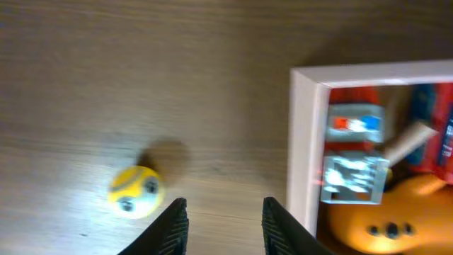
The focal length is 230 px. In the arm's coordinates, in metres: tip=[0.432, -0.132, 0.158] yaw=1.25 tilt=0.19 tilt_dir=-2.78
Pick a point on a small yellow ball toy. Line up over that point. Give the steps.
Small yellow ball toy: at (136, 188)
Where the gripper would land: (245, 113)
Error right in the image ≈ -0.111 m
Error up in the image ≈ -0.076 m
Image right, in the arm's axes = (cos(yaw), sin(yaw)) = (cos(1.25), sin(1.25)) = (0.315, 0.949)
Image up, in the arm's axes = (-sin(yaw), cos(yaw)) = (-0.949, 0.315)
Move = error right × image right + error up × image up = -0.111 × (0.315, 0.949) + (-0.076) × (-0.949, 0.315) = (0.037, -0.129) m
New position = tip + move = (0.432, -0.132) + (0.037, -0.129) = (0.469, -0.261) m
Length of the move = √(0.037² + (-0.129)²) = 0.134 m
Lined up before the move (within 0.02 m)? 0.134 ≥ 0.02, so no
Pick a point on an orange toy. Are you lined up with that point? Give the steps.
Orange toy: at (405, 226)
Where the gripper would land: (245, 113)
Error right in the image ≈ 0.146 m
Error up in the image ≈ -0.081 m
Image right, in the arm's axes = (cos(yaw), sin(yaw)) = (cos(1.25), sin(1.25)) = (0.315, 0.949)
Image up, in the arm's axes = (-sin(yaw), cos(yaw)) = (-0.949, 0.315)
Move = error right × image right + error up × image up = 0.146 × (0.315, 0.949) + (-0.081) × (-0.949, 0.315) = (0.123, 0.113) m
New position = tip + move = (0.432, -0.132) + (0.123, 0.113) = (0.555, -0.019) m
Length of the move = √(0.123² + 0.113²) = 0.167 m
Lined up (within 0.02 m)? 0.167 ≥ 0.02, so no
